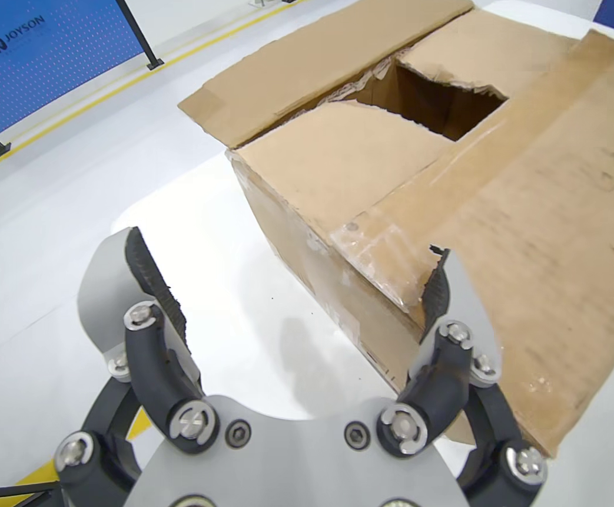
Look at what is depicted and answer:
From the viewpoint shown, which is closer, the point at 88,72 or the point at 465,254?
the point at 465,254

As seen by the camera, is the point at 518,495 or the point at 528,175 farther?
the point at 528,175

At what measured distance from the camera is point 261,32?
2.216 meters

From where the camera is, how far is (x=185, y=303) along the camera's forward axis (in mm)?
326

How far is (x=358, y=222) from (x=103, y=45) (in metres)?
2.881

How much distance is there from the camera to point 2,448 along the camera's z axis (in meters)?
0.904

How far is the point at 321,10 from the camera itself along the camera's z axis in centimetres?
225.6

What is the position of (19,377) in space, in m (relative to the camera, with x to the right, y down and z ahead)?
(-1.160, 0.503, 1.031)

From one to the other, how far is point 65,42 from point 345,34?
2704 millimetres

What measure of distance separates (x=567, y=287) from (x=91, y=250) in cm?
165.9

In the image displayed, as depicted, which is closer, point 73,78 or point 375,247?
point 375,247

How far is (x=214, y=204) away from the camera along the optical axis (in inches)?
15.66

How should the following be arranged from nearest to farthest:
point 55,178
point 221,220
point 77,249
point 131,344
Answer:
point 131,344 < point 221,220 < point 77,249 < point 55,178

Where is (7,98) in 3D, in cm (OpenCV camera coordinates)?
(-222.2, -114.1, 177.6)

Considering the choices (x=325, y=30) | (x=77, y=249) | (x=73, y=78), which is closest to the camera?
(x=325, y=30)

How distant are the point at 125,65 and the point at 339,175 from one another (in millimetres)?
2911

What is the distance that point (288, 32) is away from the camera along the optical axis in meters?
2.128

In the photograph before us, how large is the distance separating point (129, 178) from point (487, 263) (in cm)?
182.7

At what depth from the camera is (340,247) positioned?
131mm

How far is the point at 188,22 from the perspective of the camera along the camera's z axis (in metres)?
2.159

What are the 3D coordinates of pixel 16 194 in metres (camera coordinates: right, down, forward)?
(-1.886, -0.377, 1.628)

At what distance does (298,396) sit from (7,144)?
3075 millimetres

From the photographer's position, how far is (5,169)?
5.915 feet
